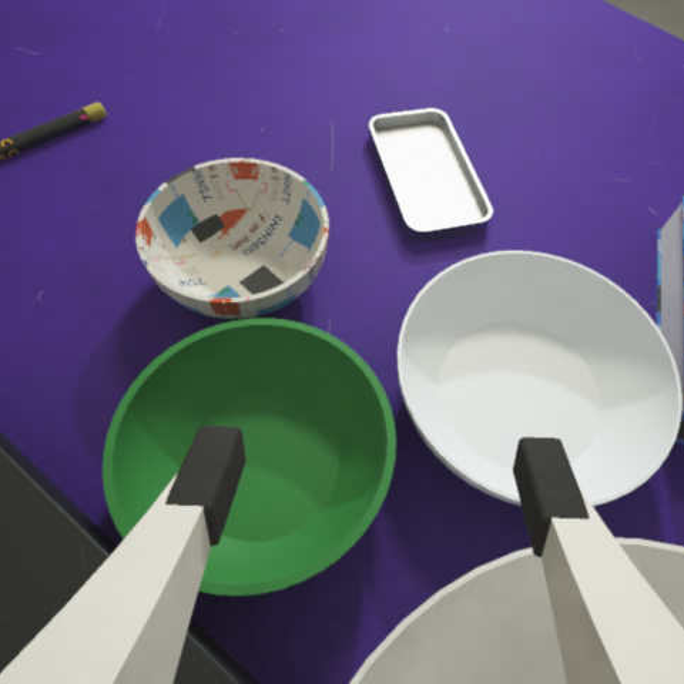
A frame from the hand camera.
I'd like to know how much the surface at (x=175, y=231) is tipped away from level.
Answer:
Around 57 degrees.
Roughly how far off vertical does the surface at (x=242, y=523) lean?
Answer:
Around 90 degrees.
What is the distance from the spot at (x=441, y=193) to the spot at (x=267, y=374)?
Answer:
Around 15 cm.
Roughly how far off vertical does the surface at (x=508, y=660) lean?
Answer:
Around 33 degrees.
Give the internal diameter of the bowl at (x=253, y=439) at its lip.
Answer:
Around 10 cm.
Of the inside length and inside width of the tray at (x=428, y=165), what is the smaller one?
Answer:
Around 5 cm.
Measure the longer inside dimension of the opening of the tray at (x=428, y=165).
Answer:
Around 9 cm.
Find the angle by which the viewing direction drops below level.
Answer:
Around 60 degrees.
